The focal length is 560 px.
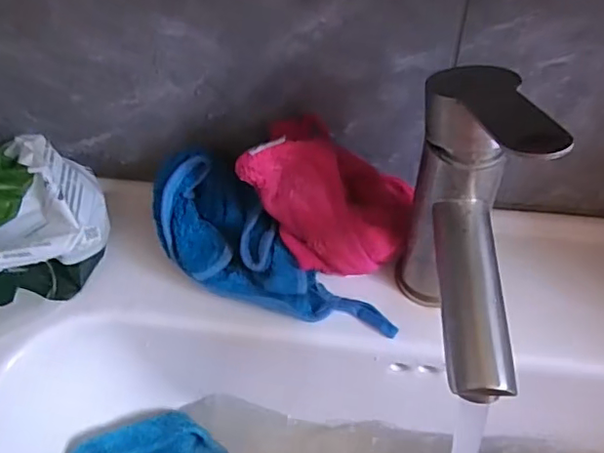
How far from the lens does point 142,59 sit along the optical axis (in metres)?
0.36

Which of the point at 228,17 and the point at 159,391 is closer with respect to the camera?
the point at 228,17

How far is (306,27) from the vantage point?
1.069ft

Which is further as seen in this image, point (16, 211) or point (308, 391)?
point (308, 391)

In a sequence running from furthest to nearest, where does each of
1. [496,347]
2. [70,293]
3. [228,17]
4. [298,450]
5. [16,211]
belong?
[298,450]
[70,293]
[16,211]
[228,17]
[496,347]

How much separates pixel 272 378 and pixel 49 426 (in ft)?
0.55

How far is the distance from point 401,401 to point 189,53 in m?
0.30

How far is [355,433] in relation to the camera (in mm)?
445

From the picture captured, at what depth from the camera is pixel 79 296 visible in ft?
1.34

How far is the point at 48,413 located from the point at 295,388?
18.5 cm

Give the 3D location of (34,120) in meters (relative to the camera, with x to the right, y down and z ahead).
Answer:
(-0.200, -0.079, 0.419)

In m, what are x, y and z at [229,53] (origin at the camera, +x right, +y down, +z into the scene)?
(-0.045, -0.107, 0.348)

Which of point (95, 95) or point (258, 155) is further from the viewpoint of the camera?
point (95, 95)

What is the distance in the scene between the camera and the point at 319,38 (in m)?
0.33

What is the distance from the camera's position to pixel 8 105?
1.342 ft

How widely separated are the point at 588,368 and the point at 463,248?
226mm

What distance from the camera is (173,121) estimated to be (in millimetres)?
402

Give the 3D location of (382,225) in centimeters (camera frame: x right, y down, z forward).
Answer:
(5.2, -0.1, 36.4)

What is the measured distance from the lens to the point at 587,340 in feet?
1.42

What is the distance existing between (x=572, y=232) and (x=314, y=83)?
23.3 cm

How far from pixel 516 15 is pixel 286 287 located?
21.3 centimetres

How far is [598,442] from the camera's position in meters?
0.42

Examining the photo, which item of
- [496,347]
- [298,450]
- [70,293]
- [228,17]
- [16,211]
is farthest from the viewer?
[298,450]
